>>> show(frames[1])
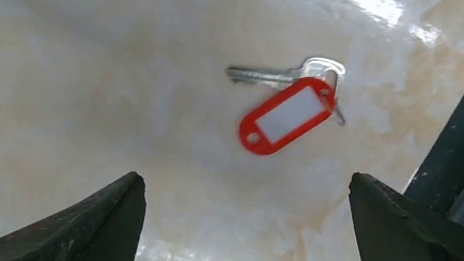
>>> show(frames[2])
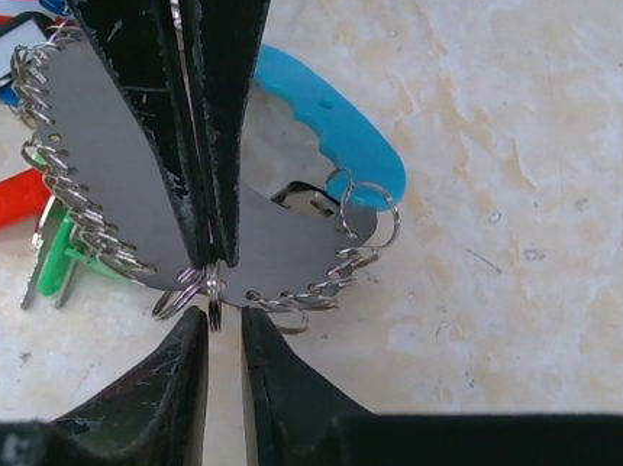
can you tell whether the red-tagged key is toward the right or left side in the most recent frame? left
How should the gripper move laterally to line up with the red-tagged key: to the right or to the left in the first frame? right
